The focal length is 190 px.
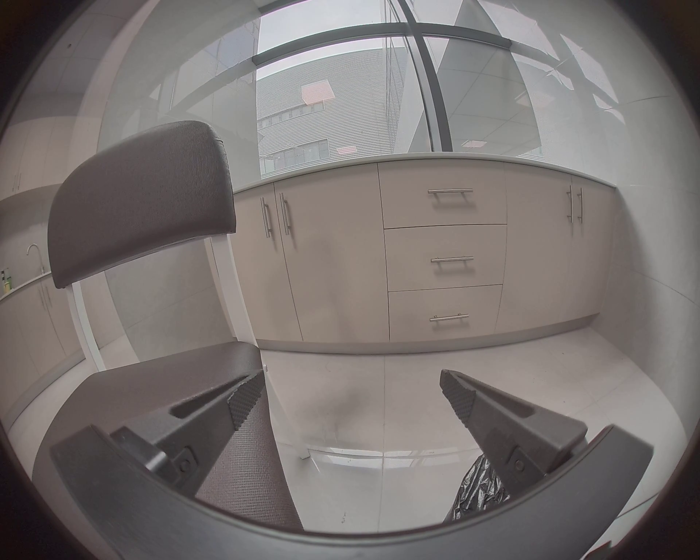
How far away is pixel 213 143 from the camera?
7.88 inches

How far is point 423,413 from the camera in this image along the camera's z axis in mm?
515

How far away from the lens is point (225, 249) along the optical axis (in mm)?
252

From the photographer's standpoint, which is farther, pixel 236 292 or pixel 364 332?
pixel 364 332

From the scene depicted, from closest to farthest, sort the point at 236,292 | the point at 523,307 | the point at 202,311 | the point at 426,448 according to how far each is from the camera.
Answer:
1. the point at 236,292
2. the point at 426,448
3. the point at 523,307
4. the point at 202,311

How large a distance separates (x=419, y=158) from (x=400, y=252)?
1.043 ft

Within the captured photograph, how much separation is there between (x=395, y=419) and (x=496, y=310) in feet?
1.831

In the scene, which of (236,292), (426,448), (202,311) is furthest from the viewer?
(202,311)

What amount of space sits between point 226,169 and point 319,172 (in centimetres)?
42.2

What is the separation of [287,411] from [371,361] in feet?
1.329

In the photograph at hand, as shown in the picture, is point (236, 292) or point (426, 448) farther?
point (426, 448)

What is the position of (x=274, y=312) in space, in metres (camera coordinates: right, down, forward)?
(-0.329, 0.132, 0.784)

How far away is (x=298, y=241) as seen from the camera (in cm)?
66.9

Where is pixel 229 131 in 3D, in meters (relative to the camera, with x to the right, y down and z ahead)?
(-0.705, -0.877, 0.799)

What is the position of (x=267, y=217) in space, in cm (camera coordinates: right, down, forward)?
(-31.1, -24.0, 65.4)

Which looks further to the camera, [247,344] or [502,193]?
[502,193]

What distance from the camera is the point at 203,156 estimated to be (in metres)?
0.196

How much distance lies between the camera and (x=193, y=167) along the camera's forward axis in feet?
0.633

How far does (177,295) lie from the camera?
0.587m

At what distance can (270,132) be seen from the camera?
112.6cm

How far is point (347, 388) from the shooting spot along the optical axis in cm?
67.0

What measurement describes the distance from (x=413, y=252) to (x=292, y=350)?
0.744 metres

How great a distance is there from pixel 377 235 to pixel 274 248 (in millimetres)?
388
